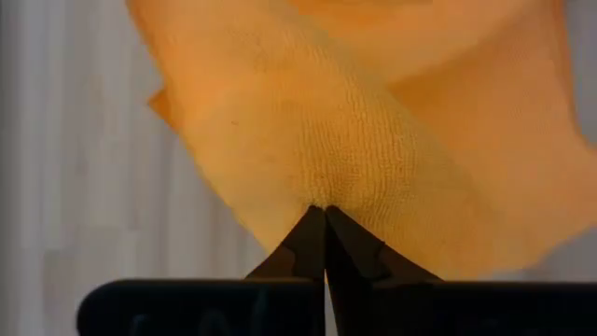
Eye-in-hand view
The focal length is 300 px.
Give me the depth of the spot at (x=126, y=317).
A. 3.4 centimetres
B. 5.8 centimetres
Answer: A
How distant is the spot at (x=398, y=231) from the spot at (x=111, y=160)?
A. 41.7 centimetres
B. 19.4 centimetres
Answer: B
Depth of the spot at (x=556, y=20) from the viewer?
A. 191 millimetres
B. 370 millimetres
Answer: A
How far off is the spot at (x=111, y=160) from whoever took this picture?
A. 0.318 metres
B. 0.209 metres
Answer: B
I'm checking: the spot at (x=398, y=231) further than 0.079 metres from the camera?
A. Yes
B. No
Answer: A
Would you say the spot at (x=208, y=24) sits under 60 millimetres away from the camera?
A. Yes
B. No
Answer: B
